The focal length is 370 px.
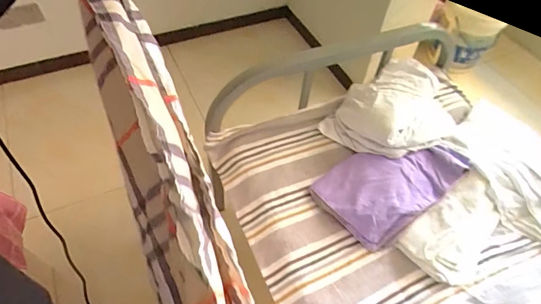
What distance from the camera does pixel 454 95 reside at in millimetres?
1275

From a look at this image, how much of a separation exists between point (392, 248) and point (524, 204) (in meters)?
0.397

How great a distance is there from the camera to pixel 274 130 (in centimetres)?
112.7

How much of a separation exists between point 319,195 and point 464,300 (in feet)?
1.375

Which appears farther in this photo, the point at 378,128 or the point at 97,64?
the point at 378,128

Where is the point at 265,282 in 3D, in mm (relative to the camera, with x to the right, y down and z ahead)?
(-13, 319, 898)

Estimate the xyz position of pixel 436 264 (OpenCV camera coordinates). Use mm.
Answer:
(399, 270, 877)

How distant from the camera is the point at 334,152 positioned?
1083 millimetres

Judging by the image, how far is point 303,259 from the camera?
0.906 meters

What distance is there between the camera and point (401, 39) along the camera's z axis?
3.547ft

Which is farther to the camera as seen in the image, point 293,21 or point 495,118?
point 293,21

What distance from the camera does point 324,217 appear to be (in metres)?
0.971

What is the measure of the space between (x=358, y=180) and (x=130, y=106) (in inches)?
27.55

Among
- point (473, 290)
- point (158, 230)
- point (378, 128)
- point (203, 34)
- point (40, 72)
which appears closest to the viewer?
point (158, 230)

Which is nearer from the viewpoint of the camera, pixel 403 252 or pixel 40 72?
pixel 403 252

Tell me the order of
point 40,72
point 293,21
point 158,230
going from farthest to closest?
1. point 293,21
2. point 40,72
3. point 158,230

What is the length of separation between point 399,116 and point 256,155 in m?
0.413

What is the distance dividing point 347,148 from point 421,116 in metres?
0.224

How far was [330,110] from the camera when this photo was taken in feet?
3.785

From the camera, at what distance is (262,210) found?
97.8 cm

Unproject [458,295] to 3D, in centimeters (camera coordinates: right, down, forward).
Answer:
(44.1, 33.8, 85.8)

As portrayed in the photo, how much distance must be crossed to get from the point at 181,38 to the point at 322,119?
120.3cm

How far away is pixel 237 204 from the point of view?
41.18 inches
